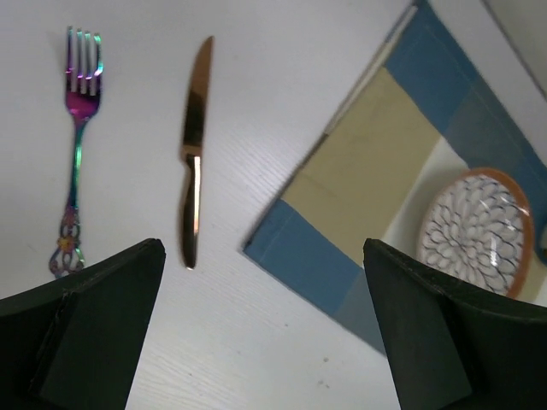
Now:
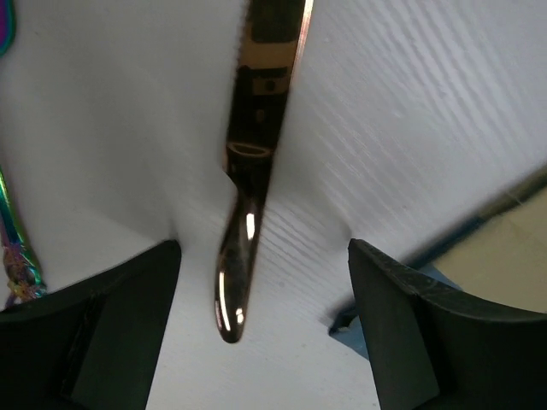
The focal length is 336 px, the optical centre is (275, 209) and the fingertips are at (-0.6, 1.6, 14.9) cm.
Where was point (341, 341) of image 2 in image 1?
[250, 257]
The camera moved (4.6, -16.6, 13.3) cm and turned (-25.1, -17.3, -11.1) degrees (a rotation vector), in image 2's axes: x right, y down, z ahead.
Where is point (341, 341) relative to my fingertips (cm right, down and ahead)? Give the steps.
In image 1: (250, 257)
Lens distortion: small
Without the rotation = (250, 257) rotated by (25.1, 17.3, 11.1) degrees = (361, 110)
Disparity in y = 110 − 341 = -231 px
Pixels from centre = 110 − 209 = -99 px
Depth = (focal length × move down − pixels from centre × move ahead) / disparity = (336 × (-16.6) − (-99) × 13.3) / (-231) = (-5577.6 − (-1316.7)) / (-231) = -4260.9 / (-231) = 18.4 cm
Right of the camera = (x − centre x) × depth / focal length = (341 − 275) × 18.4 / 336 = 3.6 cm
Down from the camera = (y − centre y) × depth / focal length = (341 − 209) × 18.4 / 336 = 7.2 cm
Offset = (right, down, depth) − fingertips = (3.6, 7.2, 18.4) − (-0.6, 1.6, 14.9) = (4.2, 5.6, 3.5) cm
Would the fingertips close on that exact spot? no
